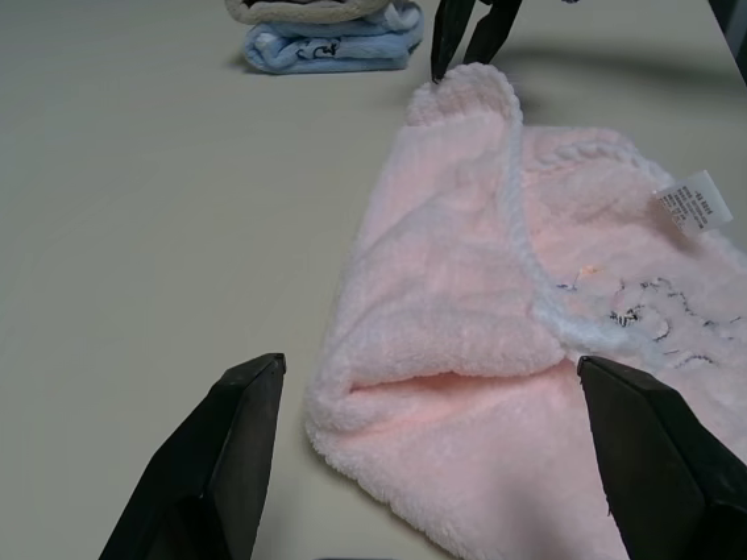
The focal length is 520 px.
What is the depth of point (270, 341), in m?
0.231
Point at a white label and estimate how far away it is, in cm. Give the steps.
Location: (692, 204)
Edge pixels: (680, 181), (707, 229)
Span in the image = sqrt((707 - 680)^2 + (229 - 181)^2) = 55 px
Physical span: about 2.5 cm
Depth = focal length * physical span / span in the image = 520 * 2.5 / 55 = 23.6 cm
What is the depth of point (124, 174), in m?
0.355
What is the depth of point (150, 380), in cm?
22.0
